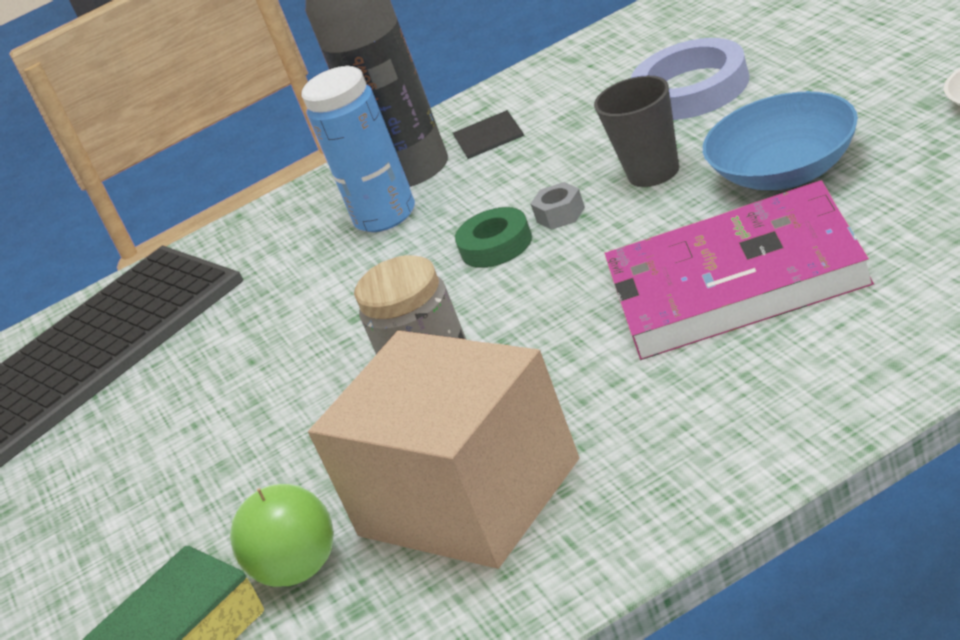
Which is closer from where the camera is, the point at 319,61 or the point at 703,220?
the point at 703,220

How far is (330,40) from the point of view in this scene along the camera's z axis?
1471 mm

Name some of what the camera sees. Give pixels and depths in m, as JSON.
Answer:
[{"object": "tile", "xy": [488, 134], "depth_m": 1.578}, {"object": "box", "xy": [447, 446], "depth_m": 1.035}]

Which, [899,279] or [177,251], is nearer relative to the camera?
[899,279]

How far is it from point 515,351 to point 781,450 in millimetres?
189

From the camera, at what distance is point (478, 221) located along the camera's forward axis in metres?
1.42

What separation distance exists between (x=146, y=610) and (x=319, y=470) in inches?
7.38

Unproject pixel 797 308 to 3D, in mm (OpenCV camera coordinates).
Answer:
(235, -8, 1205)

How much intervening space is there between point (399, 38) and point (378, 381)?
0.48m

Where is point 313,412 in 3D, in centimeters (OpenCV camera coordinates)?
(-13.2, 7.3, 129.5)

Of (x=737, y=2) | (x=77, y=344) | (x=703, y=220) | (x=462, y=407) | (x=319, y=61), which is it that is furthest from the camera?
(x=319, y=61)

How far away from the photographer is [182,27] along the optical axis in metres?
2.60

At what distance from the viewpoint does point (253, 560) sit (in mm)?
1097

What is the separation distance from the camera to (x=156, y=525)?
1238 millimetres

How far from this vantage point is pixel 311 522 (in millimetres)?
1101

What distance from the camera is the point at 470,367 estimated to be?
1098 mm

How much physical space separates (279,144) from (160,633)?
2.99 metres

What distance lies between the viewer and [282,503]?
110.2 centimetres
